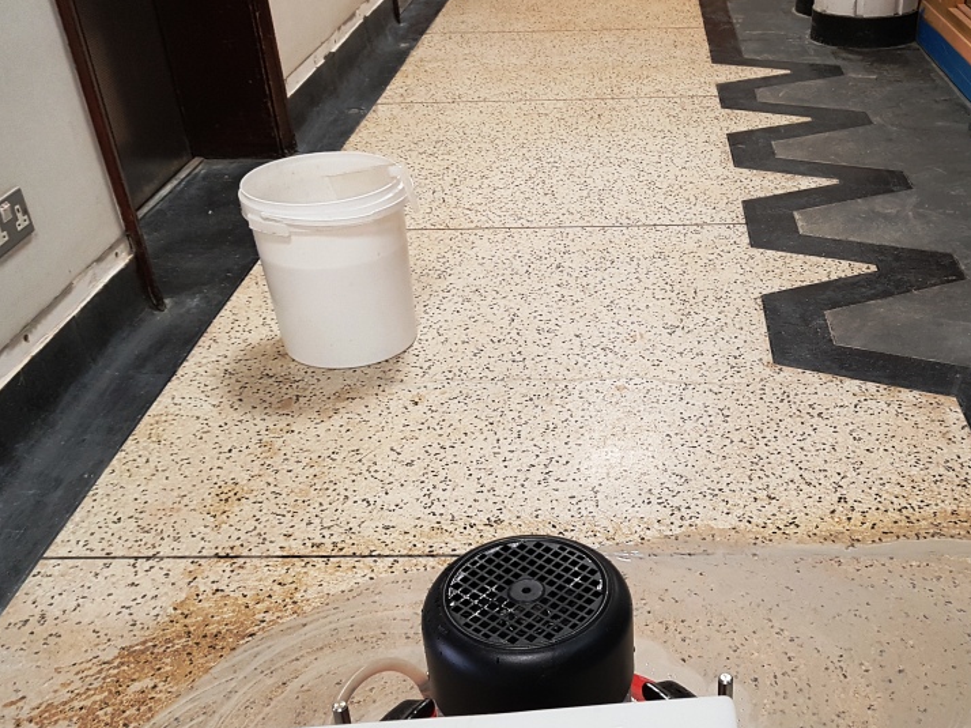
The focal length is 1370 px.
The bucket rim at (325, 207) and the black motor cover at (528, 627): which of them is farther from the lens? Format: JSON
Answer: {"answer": "bucket rim"}
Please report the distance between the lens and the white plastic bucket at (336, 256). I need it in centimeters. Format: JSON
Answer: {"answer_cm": 226.2}
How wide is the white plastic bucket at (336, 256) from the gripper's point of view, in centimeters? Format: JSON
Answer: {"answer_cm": 24.5}
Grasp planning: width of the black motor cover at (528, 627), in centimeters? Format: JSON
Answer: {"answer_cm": 20.4}
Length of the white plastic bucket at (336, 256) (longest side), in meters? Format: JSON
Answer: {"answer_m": 0.368}
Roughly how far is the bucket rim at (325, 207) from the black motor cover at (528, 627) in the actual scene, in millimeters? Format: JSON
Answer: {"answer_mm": 1121}
